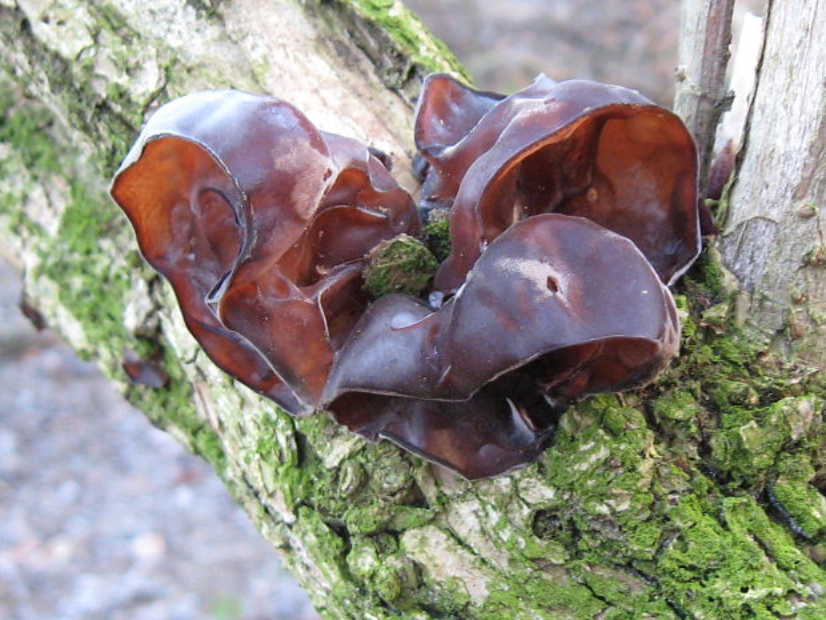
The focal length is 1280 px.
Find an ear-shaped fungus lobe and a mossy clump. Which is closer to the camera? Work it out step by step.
Ear-shaped fungus lobe: pixel (506, 346), depth: about 20.6 cm
Mossy clump: pixel (400, 267), depth: about 23.5 cm
Depths: 20.6 < 23.5
Closer to the camera: ear-shaped fungus lobe
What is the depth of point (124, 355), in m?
0.291
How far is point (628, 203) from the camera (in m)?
0.233
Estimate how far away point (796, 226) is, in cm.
23.7
